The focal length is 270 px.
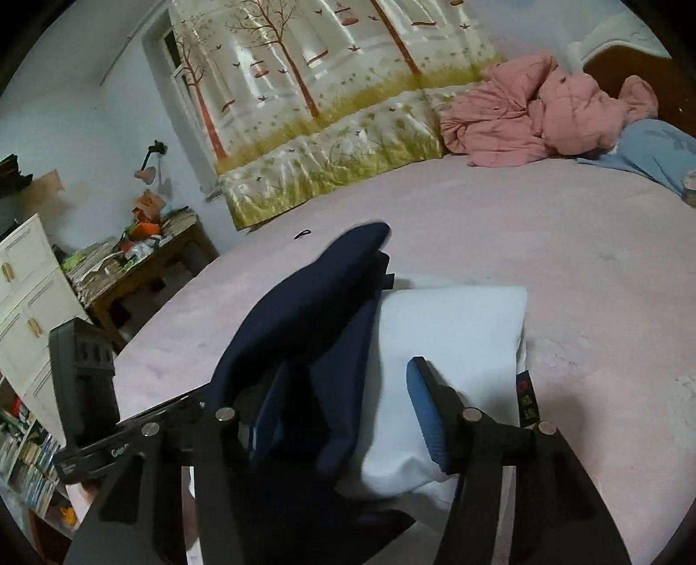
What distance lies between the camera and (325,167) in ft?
3.950

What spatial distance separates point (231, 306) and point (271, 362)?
50.7cm

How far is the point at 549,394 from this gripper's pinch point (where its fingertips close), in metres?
0.151

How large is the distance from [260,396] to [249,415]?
11 mm

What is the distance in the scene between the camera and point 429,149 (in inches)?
39.39

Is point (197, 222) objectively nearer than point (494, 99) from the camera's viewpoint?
No

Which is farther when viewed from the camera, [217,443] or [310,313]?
[310,313]

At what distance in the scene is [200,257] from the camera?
163.0cm

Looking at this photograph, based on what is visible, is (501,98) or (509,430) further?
(501,98)

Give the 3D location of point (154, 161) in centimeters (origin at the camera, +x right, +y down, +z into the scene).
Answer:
(-136.1, -93.3, 135.3)

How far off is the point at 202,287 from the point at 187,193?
1084mm

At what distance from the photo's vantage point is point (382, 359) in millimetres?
134

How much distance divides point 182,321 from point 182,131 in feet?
4.844

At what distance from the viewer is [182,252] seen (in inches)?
62.84

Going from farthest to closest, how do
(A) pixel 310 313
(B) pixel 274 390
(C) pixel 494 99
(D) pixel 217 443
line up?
(C) pixel 494 99 > (A) pixel 310 313 > (B) pixel 274 390 > (D) pixel 217 443

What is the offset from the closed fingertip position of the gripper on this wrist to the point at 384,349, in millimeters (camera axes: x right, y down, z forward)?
(18, -7, 7)

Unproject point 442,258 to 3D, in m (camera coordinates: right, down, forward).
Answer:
(0.138, -0.050, 0.368)

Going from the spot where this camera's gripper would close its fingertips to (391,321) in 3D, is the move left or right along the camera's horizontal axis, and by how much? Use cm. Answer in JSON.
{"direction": "right", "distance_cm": 2.3}

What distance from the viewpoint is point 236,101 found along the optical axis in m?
0.991

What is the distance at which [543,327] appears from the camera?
7.59 inches

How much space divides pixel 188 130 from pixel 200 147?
0.170m

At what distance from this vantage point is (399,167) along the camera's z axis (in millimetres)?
1088

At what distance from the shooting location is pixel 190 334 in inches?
20.79

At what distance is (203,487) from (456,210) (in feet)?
1.846

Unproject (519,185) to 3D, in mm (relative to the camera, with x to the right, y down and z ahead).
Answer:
(390, -243, 479)

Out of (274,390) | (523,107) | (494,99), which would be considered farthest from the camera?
(494,99)

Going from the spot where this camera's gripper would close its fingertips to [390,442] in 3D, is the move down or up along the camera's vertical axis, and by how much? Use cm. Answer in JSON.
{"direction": "down", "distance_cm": 3.2}
